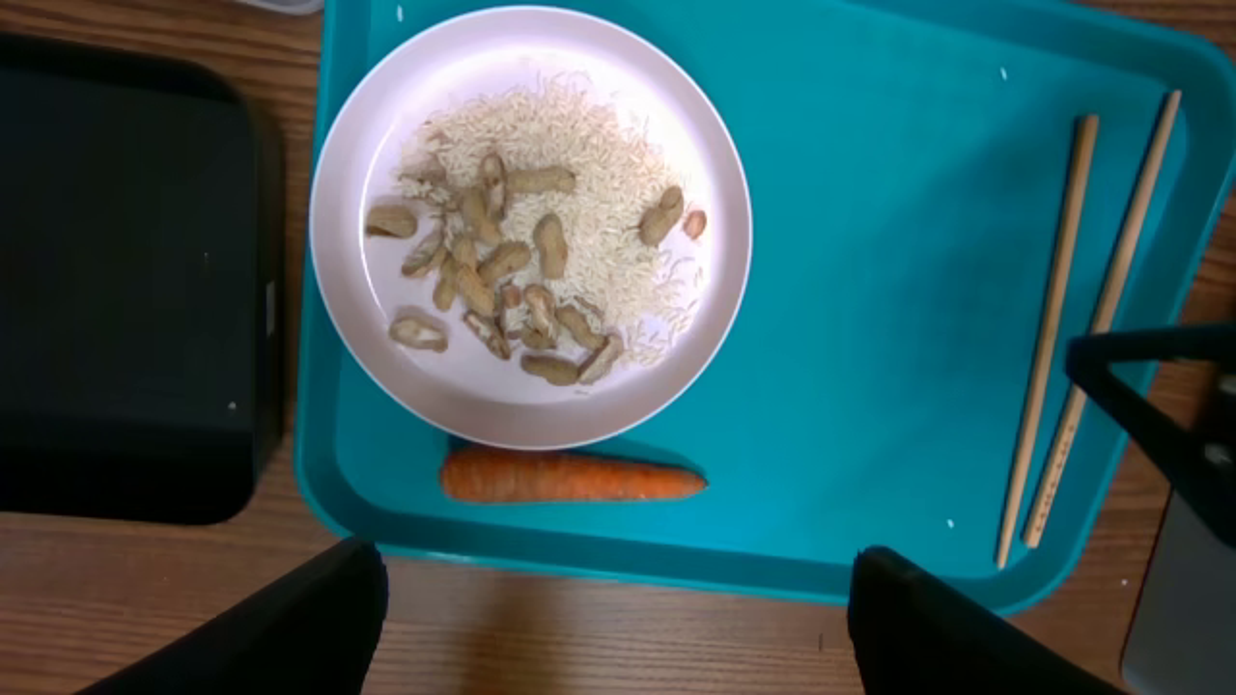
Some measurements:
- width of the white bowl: 185 mm.
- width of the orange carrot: 22 mm.
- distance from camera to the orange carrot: 287 mm.
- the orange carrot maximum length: 127 mm.
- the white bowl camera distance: 256 mm.
